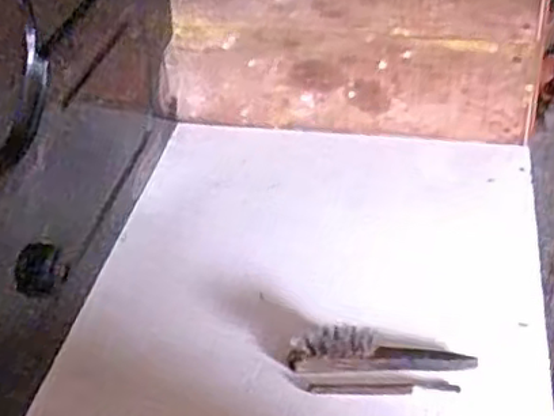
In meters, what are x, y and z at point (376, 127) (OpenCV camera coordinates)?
(0.155, -0.125, 1.239)

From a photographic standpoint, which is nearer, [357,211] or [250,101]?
[357,211]

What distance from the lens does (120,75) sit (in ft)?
4.054

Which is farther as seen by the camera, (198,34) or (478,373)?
(198,34)

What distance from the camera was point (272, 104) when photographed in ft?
4.068

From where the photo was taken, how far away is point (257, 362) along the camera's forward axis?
92.1 cm

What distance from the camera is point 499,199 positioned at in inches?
44.20

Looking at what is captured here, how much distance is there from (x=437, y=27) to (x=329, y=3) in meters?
0.155

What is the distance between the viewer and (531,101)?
3.760 ft

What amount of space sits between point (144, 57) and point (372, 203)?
409mm

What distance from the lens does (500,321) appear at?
37.45 inches

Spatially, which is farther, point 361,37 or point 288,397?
point 361,37

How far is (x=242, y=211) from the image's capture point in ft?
3.702

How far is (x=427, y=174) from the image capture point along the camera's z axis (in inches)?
45.55

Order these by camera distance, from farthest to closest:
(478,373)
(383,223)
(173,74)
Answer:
(173,74)
(383,223)
(478,373)

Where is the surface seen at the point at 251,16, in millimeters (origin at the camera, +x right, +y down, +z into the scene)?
(-35, -274, 1160)

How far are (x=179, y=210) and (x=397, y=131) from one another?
0.361 meters

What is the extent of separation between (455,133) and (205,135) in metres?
0.383

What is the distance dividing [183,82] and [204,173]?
0.158m

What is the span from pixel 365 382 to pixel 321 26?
524 millimetres

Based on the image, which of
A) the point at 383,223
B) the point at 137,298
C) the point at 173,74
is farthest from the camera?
the point at 173,74

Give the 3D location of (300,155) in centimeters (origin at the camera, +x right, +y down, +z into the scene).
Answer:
(3.6, -7.7, 118.6)

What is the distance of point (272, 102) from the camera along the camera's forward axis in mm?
1239
